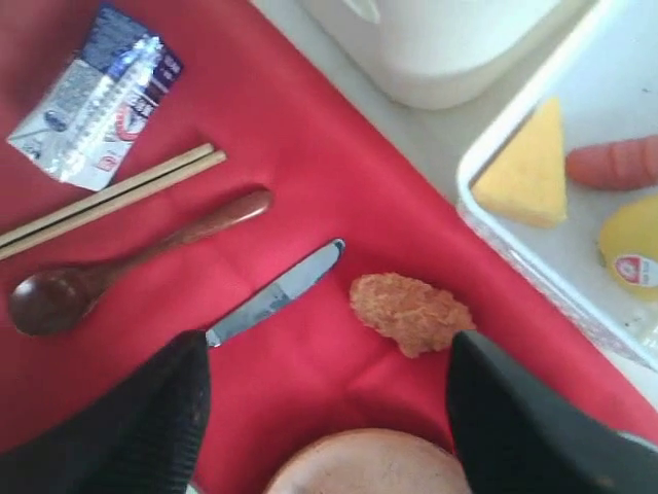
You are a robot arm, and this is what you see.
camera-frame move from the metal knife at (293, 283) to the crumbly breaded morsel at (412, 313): 6.7 cm to the right, 1.2 cm down and 3.4 cm back
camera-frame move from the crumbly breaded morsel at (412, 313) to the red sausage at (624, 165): 11.4 cm to the right, 8.1 cm up and 0.0 cm back
